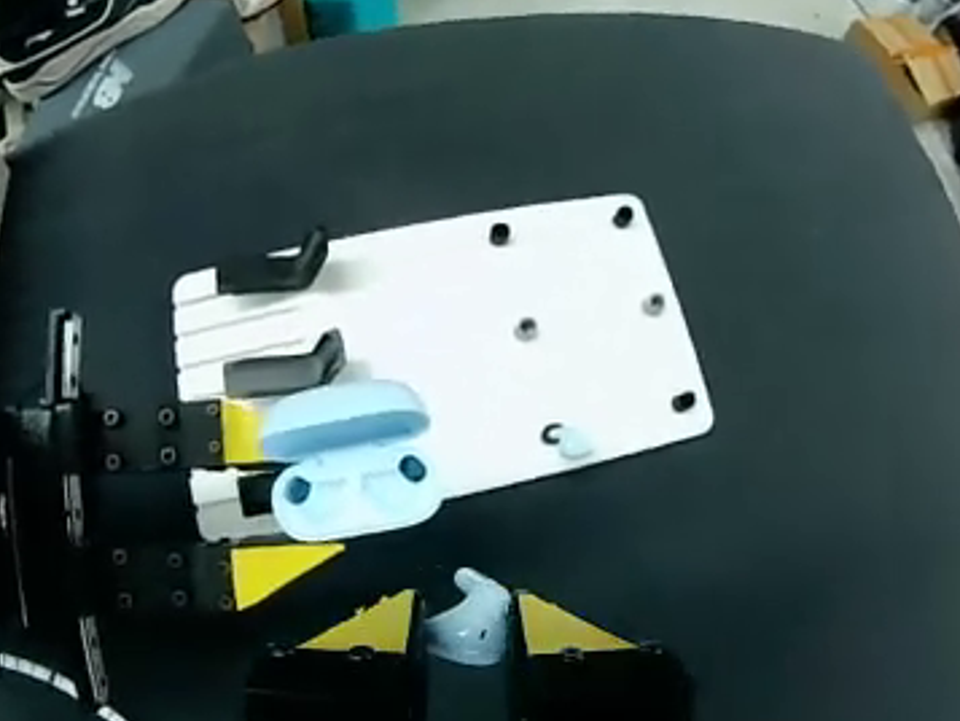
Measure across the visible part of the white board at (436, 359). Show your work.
True size ≈ 15.7 cm
Endpoints: (410, 226), (463, 492)
Apparent size = √((463 − 410)² + (492 − 226)²) = 271 px
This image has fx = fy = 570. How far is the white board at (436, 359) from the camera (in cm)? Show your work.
Distance from the camera = focal length × true size / apparent size = 570 × 15.7 / 271 = 33.0 cm
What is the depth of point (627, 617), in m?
0.290
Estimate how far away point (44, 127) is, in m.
0.483
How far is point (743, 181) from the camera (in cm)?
36.5
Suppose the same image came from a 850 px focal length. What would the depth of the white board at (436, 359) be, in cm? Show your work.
Distance from the camera = focal length × true size / apparent size = 850 × 15.7 / 271 = 49.2 cm
